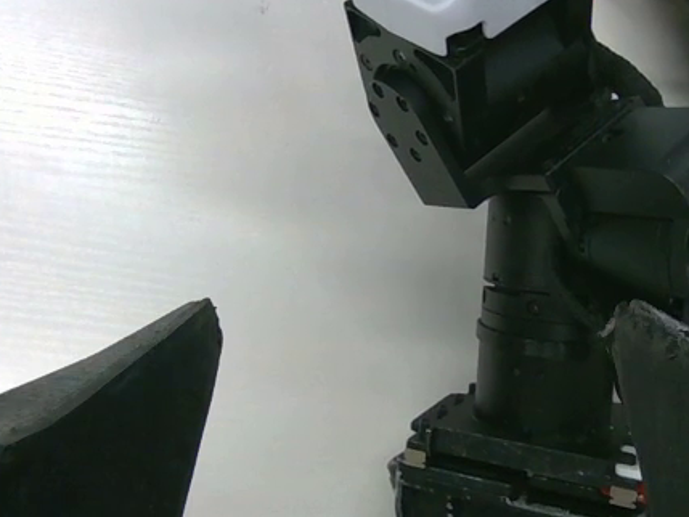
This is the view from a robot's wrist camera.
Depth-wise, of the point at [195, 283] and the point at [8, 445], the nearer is the point at [8, 445].
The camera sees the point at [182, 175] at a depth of 36.9 centimeters.
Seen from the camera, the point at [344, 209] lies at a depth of 38.5 centimeters.
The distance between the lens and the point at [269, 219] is 37.6 centimeters.
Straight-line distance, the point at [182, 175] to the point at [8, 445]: 30.0 centimeters.
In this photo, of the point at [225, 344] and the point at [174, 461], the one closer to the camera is the point at [174, 461].
